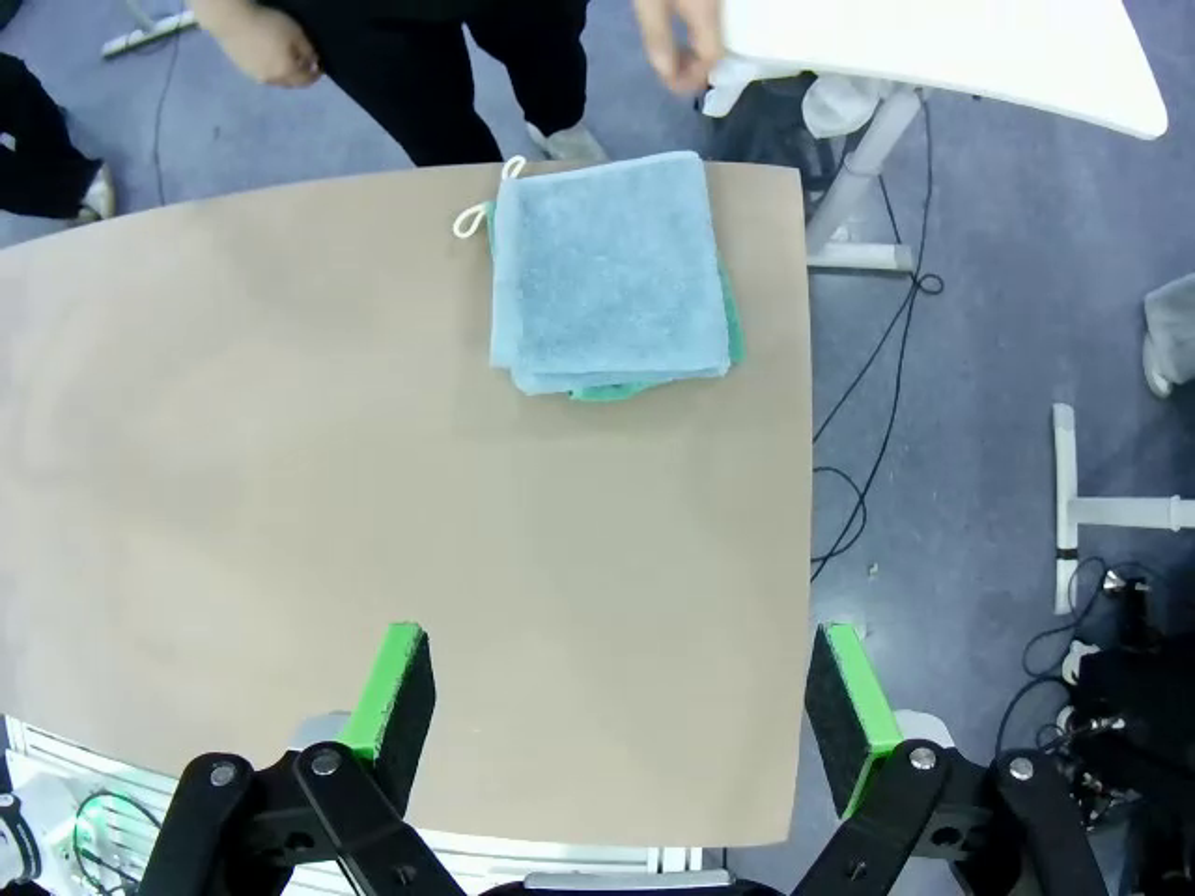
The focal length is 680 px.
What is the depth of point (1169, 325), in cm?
123.5
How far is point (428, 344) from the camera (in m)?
0.560
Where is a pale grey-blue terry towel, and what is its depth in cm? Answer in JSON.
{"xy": [607, 288], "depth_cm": 52.5}
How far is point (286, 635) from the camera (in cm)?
55.3
